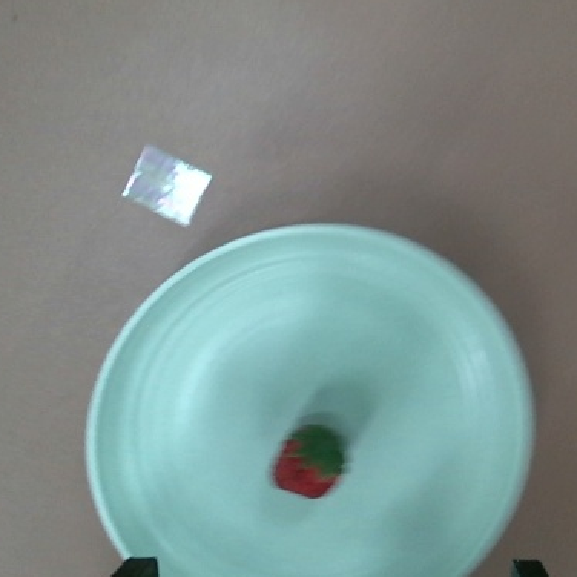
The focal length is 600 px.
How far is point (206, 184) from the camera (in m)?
0.261
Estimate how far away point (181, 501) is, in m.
0.277
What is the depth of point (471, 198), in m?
0.282
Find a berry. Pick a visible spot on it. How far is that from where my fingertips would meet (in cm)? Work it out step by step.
Where the fingertips would meet: at (337, 572), depth ≈ 16.4 cm
Berry: at (312, 459), depth ≈ 26.2 cm
Forward = object depth - fingertip depth = 26.2 - 16.4 = 9.8 cm
Right of the fingertips ≈ -1.7 cm
Down from the fingertips ≈ -1.3 cm
Total distance = sqrt(forward^2 + right^2 + down^2) = sqrt(9.8^2 + (-1.7)^2 + (-1.3)^2) = 10.0 cm
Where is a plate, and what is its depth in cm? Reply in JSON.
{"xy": [186, 356], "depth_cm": 26.6}
